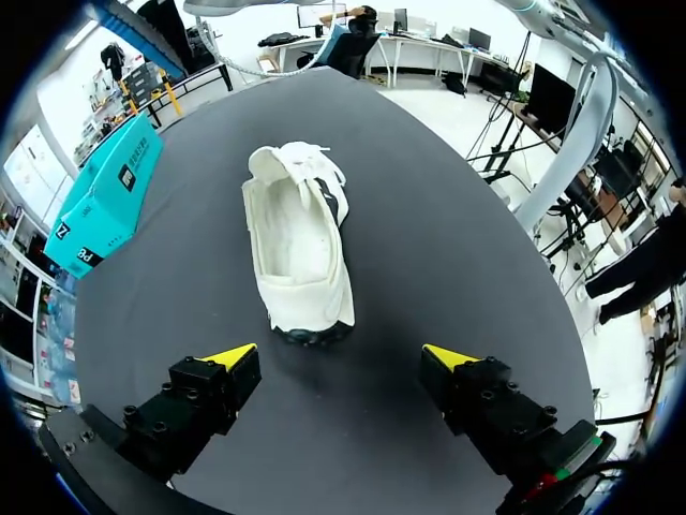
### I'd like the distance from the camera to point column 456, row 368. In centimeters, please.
7.6

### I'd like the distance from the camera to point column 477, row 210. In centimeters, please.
30.8

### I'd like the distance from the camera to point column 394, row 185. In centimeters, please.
33.2

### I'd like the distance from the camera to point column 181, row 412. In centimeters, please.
4.4

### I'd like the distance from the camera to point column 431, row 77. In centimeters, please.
258.8

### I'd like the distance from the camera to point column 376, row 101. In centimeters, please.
48.4

